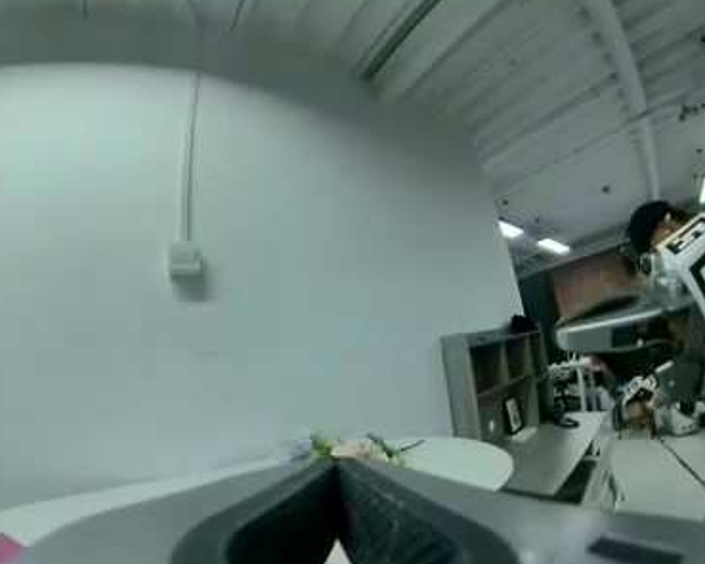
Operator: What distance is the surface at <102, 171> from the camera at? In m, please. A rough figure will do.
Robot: 0.66 m.
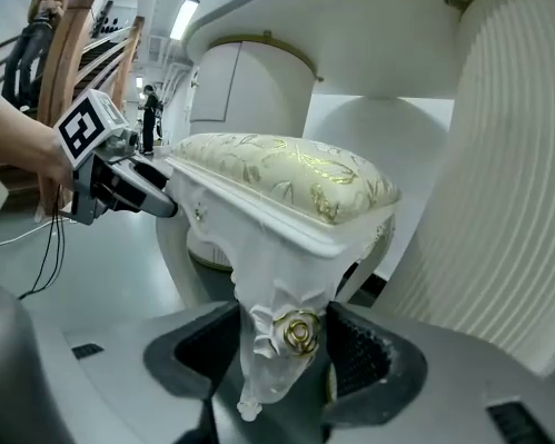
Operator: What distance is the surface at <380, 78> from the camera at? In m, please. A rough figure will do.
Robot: 0.36 m.
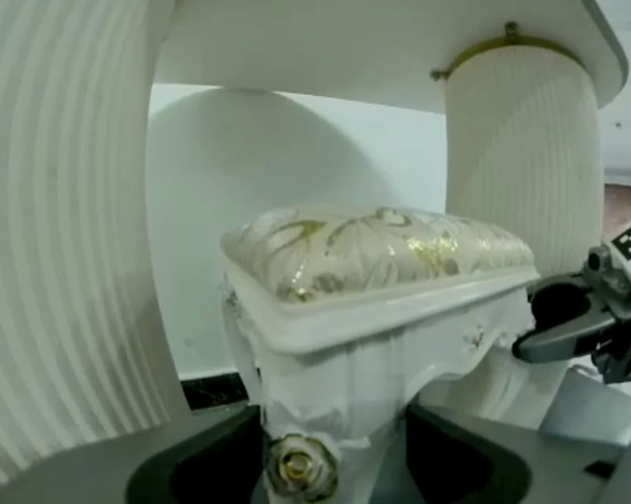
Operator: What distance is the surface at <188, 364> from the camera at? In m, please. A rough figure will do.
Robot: 0.50 m.
